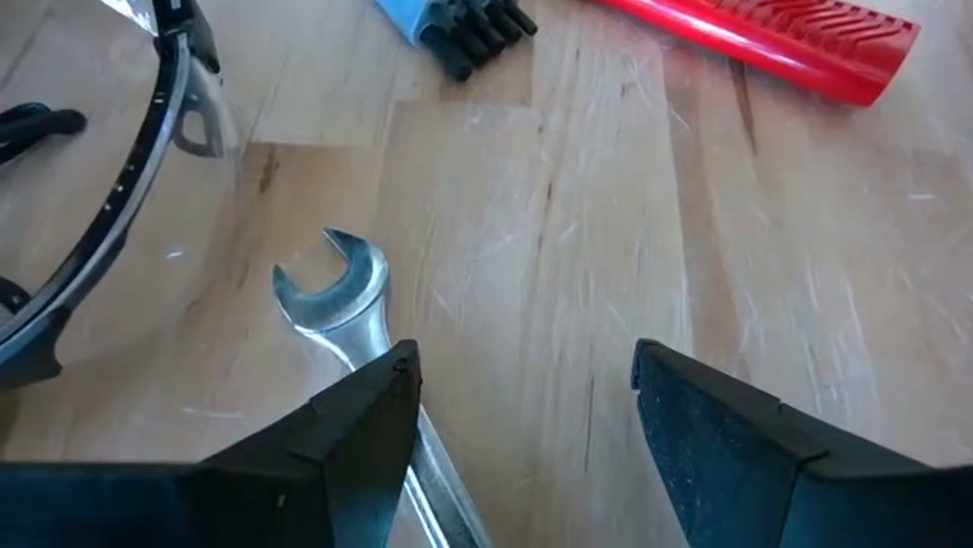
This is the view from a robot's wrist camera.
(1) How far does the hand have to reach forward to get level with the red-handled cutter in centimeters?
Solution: 6.7
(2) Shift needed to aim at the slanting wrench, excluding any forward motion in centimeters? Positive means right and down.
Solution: (-4.8, -0.4)
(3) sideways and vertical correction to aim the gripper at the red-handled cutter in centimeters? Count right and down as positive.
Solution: (9.2, -7.2)
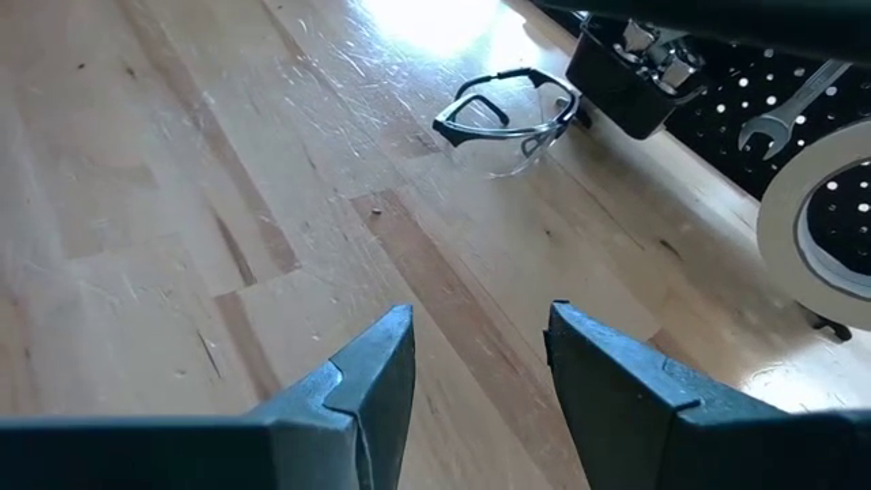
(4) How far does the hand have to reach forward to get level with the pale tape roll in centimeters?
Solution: 12.8
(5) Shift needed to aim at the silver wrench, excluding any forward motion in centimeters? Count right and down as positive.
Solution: (21.0, -3.1)
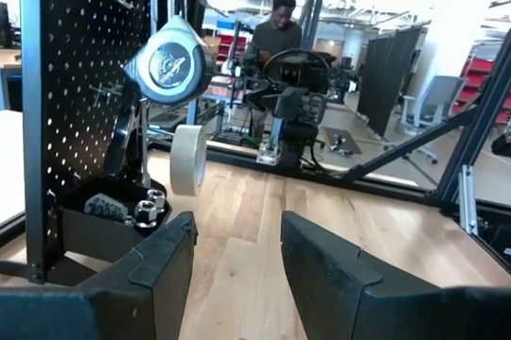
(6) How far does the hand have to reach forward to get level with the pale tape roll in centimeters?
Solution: 33.9
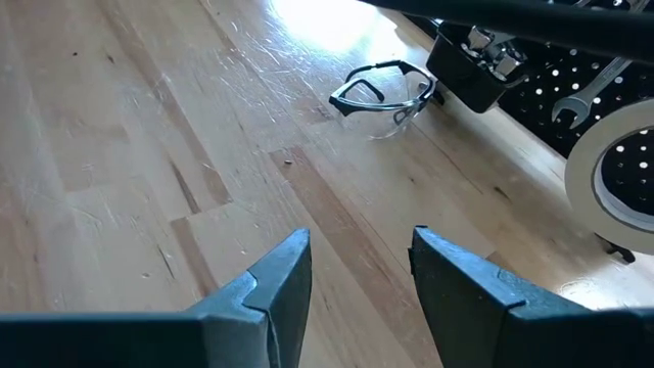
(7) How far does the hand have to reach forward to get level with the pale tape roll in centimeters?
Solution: 13.0
